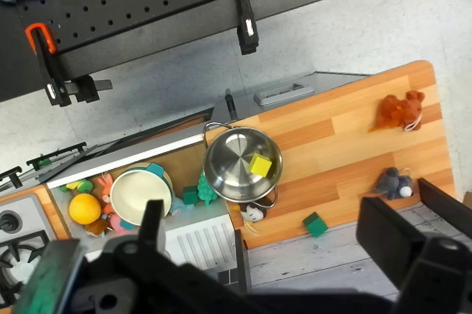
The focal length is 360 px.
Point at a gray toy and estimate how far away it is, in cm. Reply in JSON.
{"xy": [395, 186], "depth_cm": 64.2}
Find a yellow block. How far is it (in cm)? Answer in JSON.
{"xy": [261, 162], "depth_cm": 63.1}
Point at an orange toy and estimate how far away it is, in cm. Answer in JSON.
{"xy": [399, 112], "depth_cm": 61.2}
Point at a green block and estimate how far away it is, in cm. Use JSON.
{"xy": [315, 225], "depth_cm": 68.6}
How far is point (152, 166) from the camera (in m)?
0.726
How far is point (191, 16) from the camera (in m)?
0.593
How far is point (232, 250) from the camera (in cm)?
71.0
